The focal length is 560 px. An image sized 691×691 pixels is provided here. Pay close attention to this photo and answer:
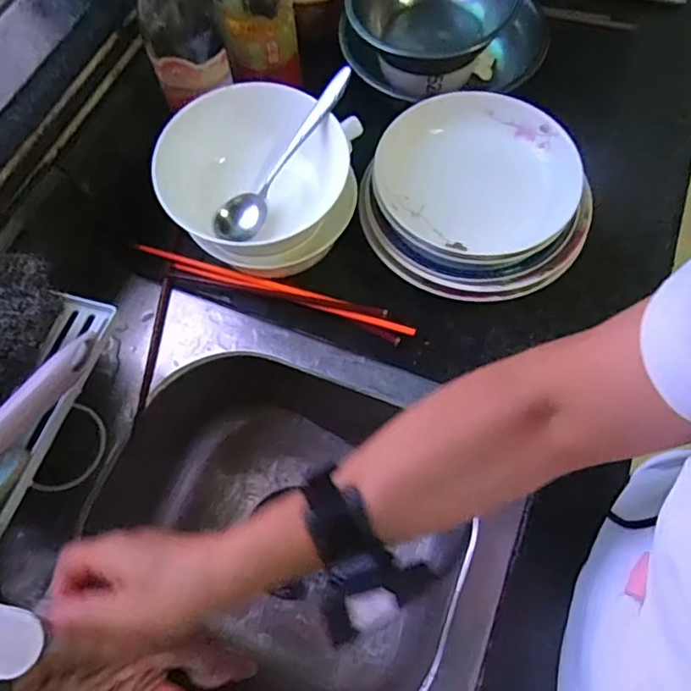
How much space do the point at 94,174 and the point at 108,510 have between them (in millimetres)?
345

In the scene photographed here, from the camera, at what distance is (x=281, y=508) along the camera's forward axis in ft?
1.123

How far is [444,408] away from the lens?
326 millimetres

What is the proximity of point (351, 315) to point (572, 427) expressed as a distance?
0.823ft

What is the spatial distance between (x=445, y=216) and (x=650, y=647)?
1.172 ft

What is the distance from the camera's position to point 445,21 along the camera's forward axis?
603 millimetres

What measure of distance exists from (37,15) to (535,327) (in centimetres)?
50.2

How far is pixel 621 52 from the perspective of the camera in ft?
2.331

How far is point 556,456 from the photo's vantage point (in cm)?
32.0

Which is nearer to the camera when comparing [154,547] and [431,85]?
[154,547]

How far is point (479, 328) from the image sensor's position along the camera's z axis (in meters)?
0.516

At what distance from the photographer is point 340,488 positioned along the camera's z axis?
0.336 meters

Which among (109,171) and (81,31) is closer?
(81,31)

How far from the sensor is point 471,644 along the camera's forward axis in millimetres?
418

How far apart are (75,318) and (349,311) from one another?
0.229 m

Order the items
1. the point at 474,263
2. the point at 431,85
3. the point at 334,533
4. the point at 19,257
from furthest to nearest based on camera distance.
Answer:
the point at 431,85
the point at 474,263
the point at 19,257
the point at 334,533

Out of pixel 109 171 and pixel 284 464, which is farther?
pixel 284 464

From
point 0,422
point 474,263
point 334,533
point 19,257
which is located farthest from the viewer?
point 474,263

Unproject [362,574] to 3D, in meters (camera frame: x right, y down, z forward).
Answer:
(0.010, 0.138, 0.338)

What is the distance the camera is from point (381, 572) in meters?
0.339

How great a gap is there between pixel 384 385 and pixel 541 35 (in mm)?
470

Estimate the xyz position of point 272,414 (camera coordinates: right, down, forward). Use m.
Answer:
(-0.081, 0.077, 0.624)

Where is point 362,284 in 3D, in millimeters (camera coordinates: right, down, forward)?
(16, -60, 555)
